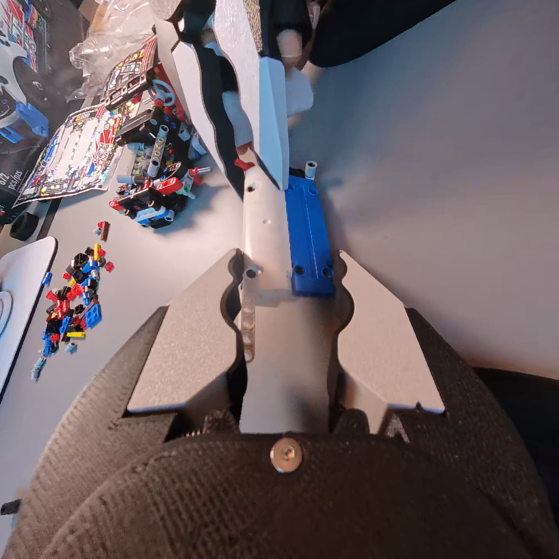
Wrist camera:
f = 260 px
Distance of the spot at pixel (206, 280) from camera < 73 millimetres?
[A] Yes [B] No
[B]
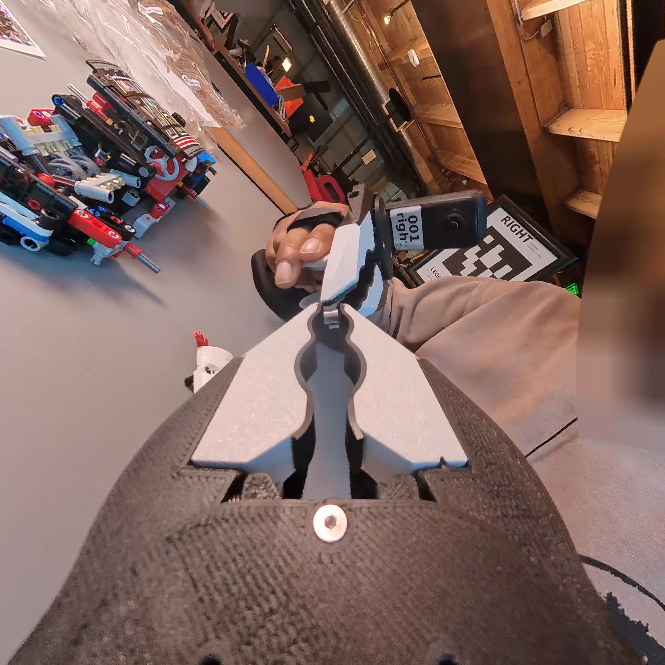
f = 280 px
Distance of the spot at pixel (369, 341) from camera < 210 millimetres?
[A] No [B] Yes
[B]
